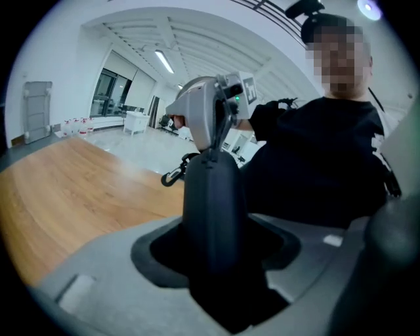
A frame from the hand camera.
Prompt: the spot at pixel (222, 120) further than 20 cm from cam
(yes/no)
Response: No.

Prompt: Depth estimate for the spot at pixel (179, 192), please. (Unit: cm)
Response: 48.9 cm.

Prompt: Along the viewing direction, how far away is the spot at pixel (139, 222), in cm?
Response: 26.5 cm.

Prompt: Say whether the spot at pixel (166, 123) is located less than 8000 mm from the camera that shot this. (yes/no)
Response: Yes.

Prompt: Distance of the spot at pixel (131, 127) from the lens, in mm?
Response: 2646 mm.

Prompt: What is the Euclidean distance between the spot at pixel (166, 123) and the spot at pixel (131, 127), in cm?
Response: 226.1 cm.

